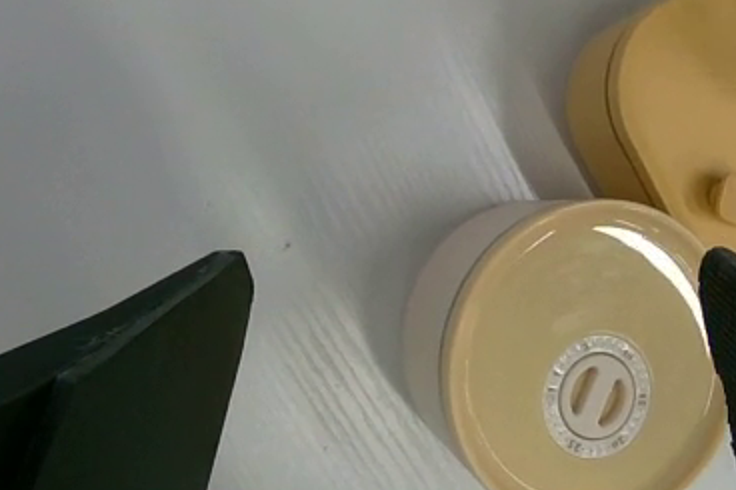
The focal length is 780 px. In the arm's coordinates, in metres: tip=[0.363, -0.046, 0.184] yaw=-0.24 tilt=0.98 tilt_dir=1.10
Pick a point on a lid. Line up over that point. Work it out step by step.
Lid: pixel (583, 397)
Spot straight below the gripper: (336, 247)
Offset right in the picture ≈ 0.077 m
Offset up in the picture ≈ -0.051 m
Picture right, in the arm's axes = (cos(yaw), sin(yaw)) = (cos(-0.24), sin(-0.24)) = (0.971, -0.238)
Picture up, in the arm's axes = (-sin(yaw), cos(yaw)) = (0.238, 0.971)
Move = offset right · picture right + offset up · picture up = 0.077 · (0.971, -0.238) + (-0.051) · (0.238, 0.971) = (0.063, -0.068) m
New position = tip + move = (0.363, -0.046) + (0.063, -0.068) = (0.426, -0.114) m
Distance to move = √(0.063² + (-0.068)²) = 0.093 m
Lined up before the move (within 0.02 m)? 0.093 ≥ 0.02, so no
